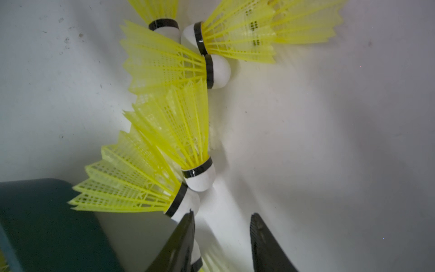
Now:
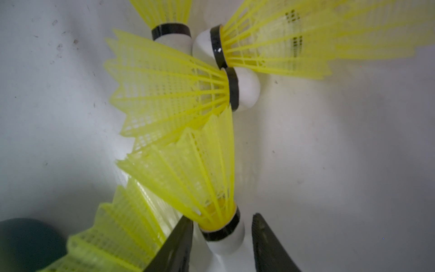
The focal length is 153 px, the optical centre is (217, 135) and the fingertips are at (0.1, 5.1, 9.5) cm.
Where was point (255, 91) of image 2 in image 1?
[227, 73]
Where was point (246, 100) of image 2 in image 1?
[219, 79]
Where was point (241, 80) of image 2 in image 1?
[215, 63]
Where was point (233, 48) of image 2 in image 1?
[212, 42]
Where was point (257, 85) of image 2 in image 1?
[227, 69]
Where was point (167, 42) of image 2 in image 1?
[161, 32]
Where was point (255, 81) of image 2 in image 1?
[226, 66]
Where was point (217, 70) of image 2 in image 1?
[197, 55]
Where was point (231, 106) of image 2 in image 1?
[207, 81]
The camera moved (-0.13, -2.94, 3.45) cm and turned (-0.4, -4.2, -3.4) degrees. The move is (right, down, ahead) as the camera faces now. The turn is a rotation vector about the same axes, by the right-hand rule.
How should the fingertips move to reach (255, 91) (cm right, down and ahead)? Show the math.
Match in image 1: (227, 73)
Lens distortion: small, but non-square pixels can throw off triangulation
Estimated depth ≈ 9.2 cm
Right of the camera ≈ 2.3 cm
Down from the camera ≈ -2.5 cm
From the fingertips = (right, down, depth) − fingertips = (2.3, -2.5, 9.2) − (0.1, 5.1, 9.5) = (2.2, -7.6, -0.3) cm
Would the fingertips close on that exact spot? no
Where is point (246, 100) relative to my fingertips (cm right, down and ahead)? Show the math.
Match in image 1: (219, 79)
Lens distortion: small, but non-square pixels can throw off triangulation
Estimated depth ≈ 9.2 cm
Right of the camera = (x − centre x) × depth / focal length = (246 − 217) × 9.2 / 153 = 1.7 cm
Down from the camera = (y − centre y) × depth / focal length = (100 − 135) × 9.2 / 153 = -2.1 cm
From the fingertips = (right, down, depth) − fingertips = (1.7, -2.1, 9.2) − (0.1, 5.1, 9.5) = (1.6, -7.2, -0.3) cm
Would the fingertips close on that exact spot? no
